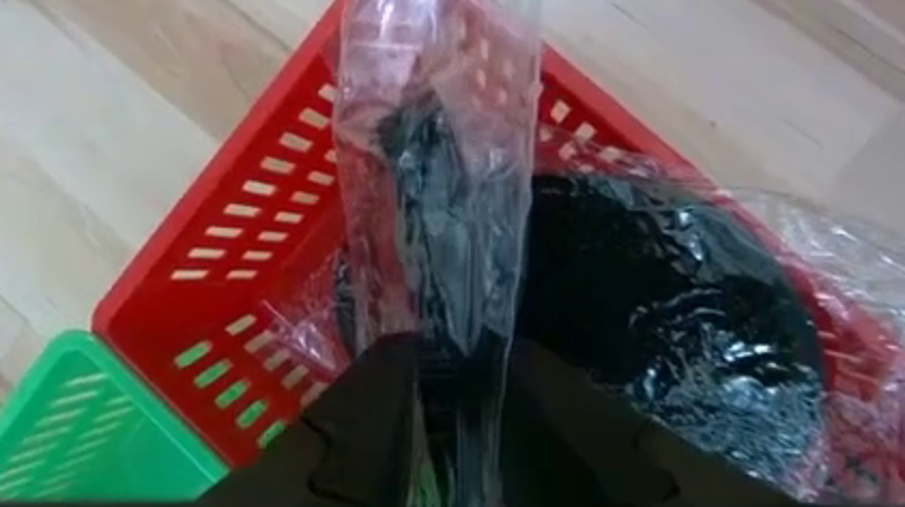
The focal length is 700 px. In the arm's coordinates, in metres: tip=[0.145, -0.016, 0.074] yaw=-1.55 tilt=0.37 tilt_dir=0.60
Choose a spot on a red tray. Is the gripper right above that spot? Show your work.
Red tray: pixel (243, 226)
Where the gripper would land: (454, 357)
Offset right in the picture ≈ -0.058 m
Offset up in the picture ≈ 0.018 m
Picture right, in the arm's axes = (cos(yaw), sin(yaw)) = (cos(-1.55), sin(-1.55)) = (0.021, -1.000)
Picture up, in the arm's axes = (-sin(yaw), cos(yaw)) = (1.000, 0.021)
Move = offset right × picture right + offset up × picture up = -0.058 × (0.021, -1.000) + 0.018 × (1.000, 0.021) = (0.017, 0.058) m
Goal = tip + move = (0.145, -0.016) + (0.017, 0.058) = (0.162, 0.042) m
Length of the move = √(0.017² + 0.058²) = 0.060 m
Lined up (within 0.02 m)? 0.060 ≥ 0.02, so no
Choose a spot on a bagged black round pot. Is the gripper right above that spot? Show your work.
Bagged black round pot: pixel (669, 323)
Where the gripper would land: (454, 357)
Offset right in the picture ≈ 0.038 m
Offset up in the picture ≈ 0.001 m
Picture right, in the arm's axes = (cos(yaw), sin(yaw)) = (cos(-1.55), sin(-1.55)) = (0.021, -1.000)
Picture up, in the arm's axes = (-sin(yaw), cos(yaw)) = (1.000, 0.021)
Move = offset right × picture right + offset up × picture up = 0.038 × (0.021, -1.000) + 0.001 × (1.000, 0.021) = (0.002, -0.038) m
Goal = tip + move = (0.145, -0.016) + (0.002, -0.038) = (0.147, -0.054) m
Length of the move = √(0.002² + (-0.038)²) = 0.038 m
Lined up (within 0.02 m)? 0.038 ≥ 0.02, so no
